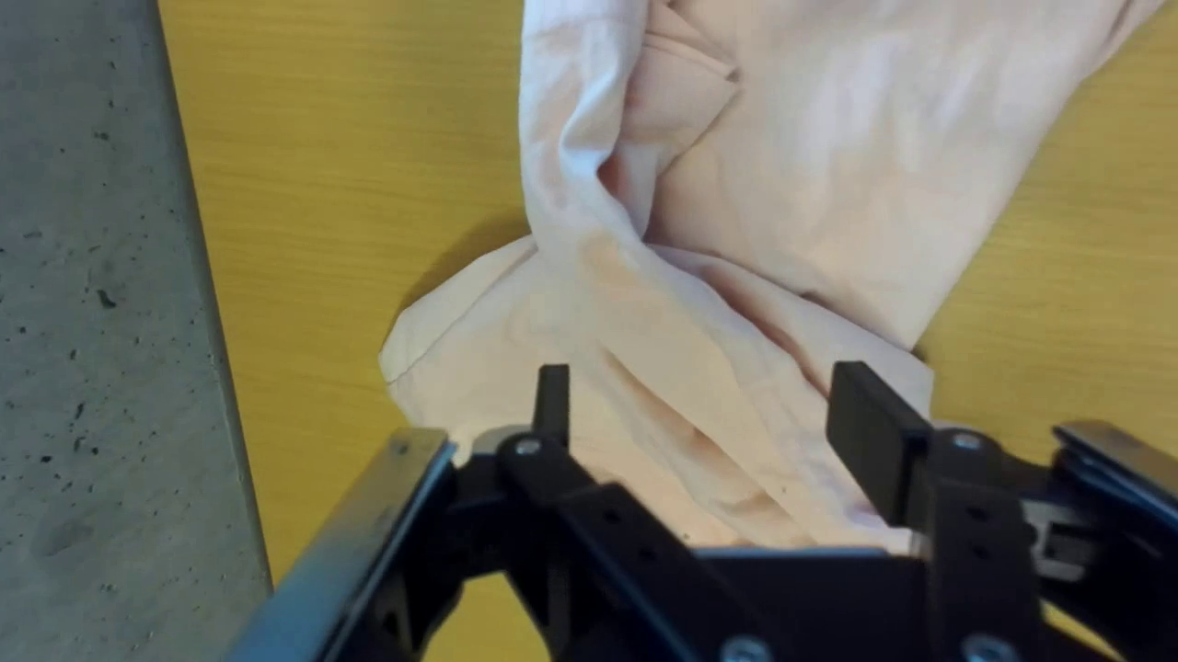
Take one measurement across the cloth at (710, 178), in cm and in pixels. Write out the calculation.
Real span ≈ 19.3 cm
Edges: (520, 96), (953, 283)
Span in pixels = √((953 − 520)² + (283 − 96)²) = 472 px
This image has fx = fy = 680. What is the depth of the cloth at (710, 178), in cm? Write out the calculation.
Distance = focal length × real span ÷ span in pixels = 680 × 19.3 ÷ 472 = 27.8 cm
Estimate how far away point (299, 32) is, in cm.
30.3
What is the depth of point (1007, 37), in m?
0.244
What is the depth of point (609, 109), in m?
0.251
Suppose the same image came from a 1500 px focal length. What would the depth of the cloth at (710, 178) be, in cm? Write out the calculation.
Distance = focal length × real span ÷ span in pixels = 1500 × 19.3 ÷ 472 = 61.3 cm
